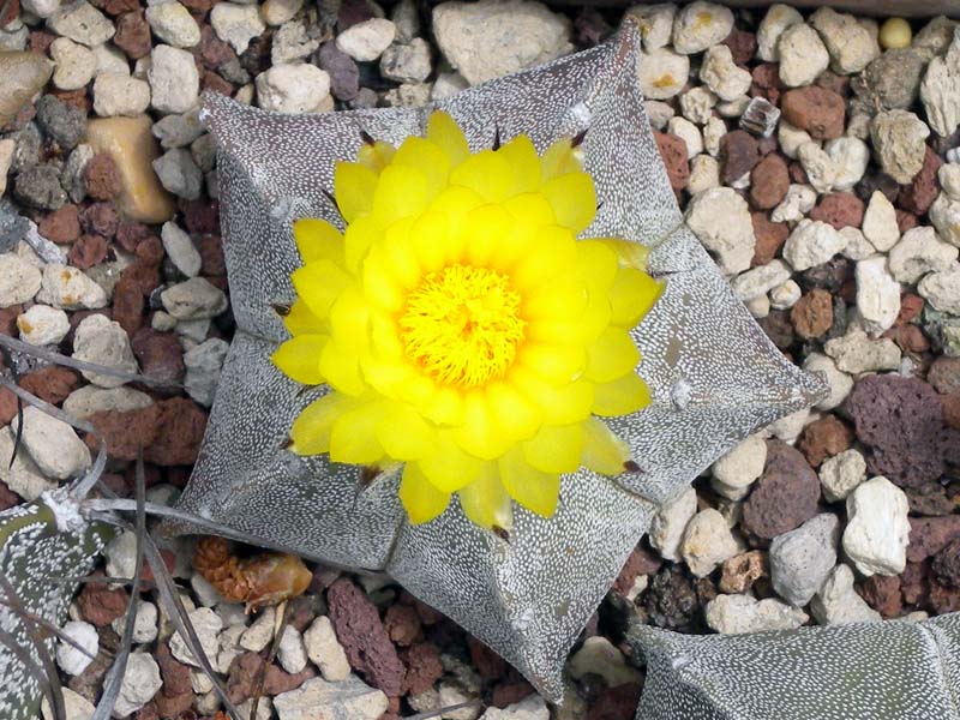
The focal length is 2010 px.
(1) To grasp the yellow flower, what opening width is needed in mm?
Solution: about 50mm
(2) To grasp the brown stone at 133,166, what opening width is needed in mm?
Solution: about 11mm
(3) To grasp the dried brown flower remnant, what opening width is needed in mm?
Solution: about 9mm
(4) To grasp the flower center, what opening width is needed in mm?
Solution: about 15mm
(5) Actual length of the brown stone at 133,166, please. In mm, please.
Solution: about 18mm
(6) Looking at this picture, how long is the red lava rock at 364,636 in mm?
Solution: about 20mm
